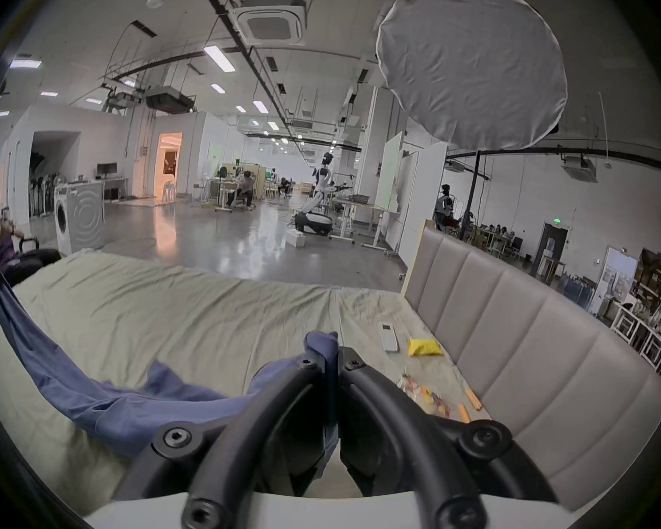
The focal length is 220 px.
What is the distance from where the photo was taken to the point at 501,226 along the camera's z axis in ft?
21.310

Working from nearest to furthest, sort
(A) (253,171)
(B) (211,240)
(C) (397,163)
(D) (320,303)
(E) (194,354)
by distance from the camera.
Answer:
(E) (194,354) < (D) (320,303) < (B) (211,240) < (C) (397,163) < (A) (253,171)

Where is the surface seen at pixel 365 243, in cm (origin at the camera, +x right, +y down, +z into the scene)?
(67.2, -40.3, 404.9)

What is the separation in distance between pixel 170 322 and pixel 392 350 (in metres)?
0.694

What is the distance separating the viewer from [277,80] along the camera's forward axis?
519.0cm

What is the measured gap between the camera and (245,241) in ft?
9.926

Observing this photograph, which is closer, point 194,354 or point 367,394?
point 367,394

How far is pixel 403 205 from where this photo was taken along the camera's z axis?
11.049 feet

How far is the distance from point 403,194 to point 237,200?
13.845ft

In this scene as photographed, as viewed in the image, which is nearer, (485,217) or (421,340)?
(421,340)

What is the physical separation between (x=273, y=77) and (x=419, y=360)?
8.023 m

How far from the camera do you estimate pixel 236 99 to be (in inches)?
213.33

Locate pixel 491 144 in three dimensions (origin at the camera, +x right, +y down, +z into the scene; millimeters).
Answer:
(715, -527, 679)

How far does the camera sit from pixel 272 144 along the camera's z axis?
6452mm

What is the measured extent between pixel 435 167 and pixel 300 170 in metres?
5.458

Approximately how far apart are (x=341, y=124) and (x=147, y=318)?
773.2 cm

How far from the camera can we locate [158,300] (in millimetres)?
607

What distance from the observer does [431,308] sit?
748 mm

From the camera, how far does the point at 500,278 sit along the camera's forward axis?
0.458m

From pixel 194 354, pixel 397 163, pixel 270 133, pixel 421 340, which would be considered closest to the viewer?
pixel 194 354

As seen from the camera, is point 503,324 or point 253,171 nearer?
point 503,324

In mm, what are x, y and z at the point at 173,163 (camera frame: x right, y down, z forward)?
(-5200, -3279, 5351)

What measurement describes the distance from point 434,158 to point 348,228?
247.0 cm
